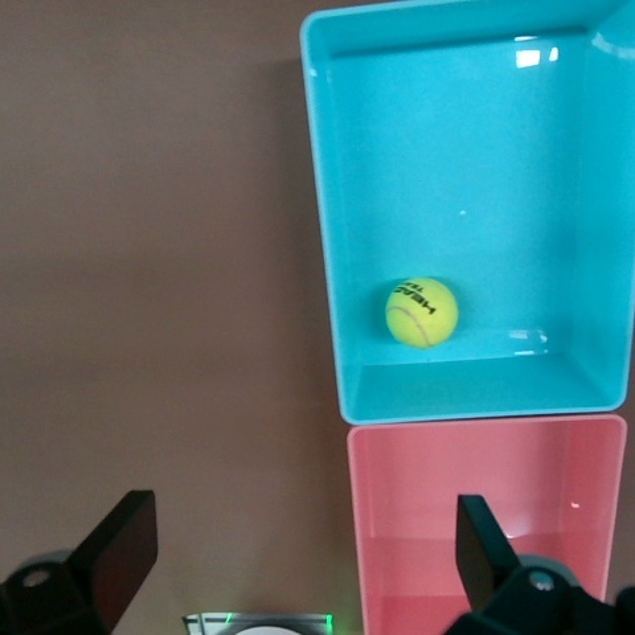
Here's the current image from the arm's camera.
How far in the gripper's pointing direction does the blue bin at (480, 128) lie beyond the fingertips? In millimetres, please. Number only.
319
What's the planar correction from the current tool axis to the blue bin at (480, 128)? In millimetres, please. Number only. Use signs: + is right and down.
137, -196
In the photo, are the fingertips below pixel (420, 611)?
no
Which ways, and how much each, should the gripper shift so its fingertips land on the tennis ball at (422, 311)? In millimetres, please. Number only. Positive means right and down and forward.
82, -33, 291
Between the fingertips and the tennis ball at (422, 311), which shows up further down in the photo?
the fingertips
